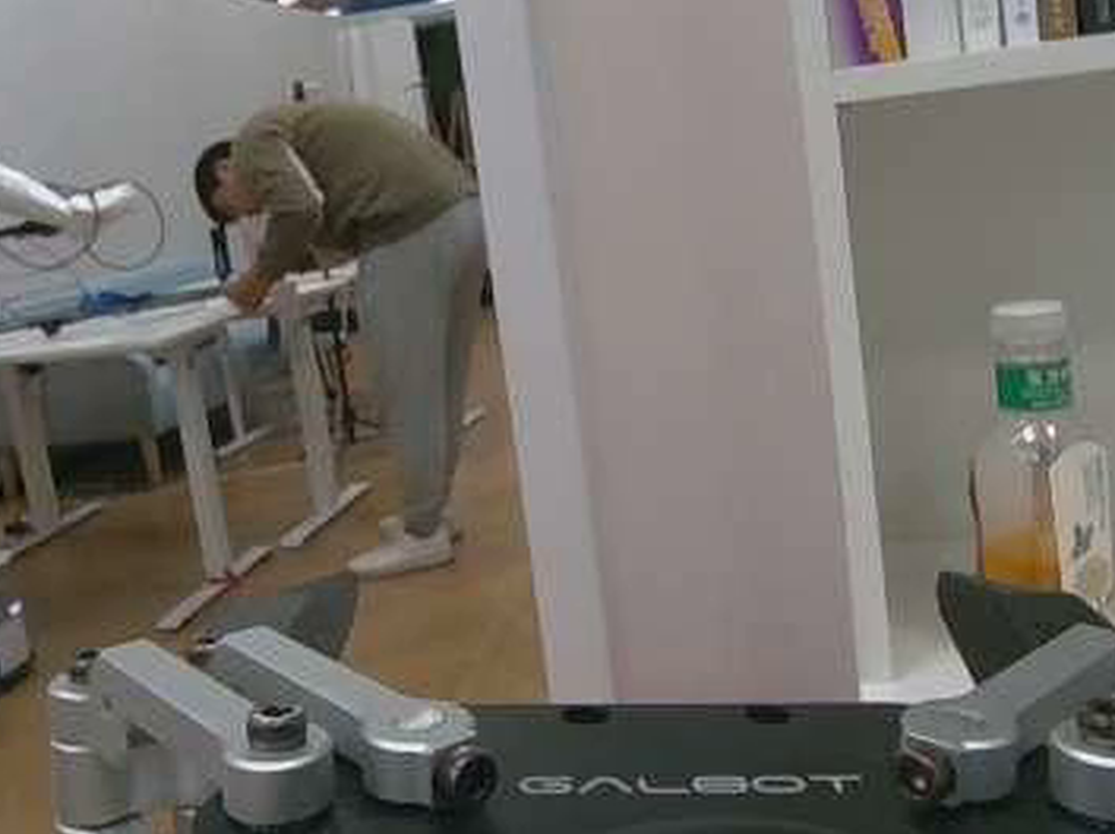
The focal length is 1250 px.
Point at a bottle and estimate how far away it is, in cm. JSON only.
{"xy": [1040, 475], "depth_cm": 67.6}
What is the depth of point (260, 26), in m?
6.422
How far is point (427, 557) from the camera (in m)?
3.256
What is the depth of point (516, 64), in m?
0.927
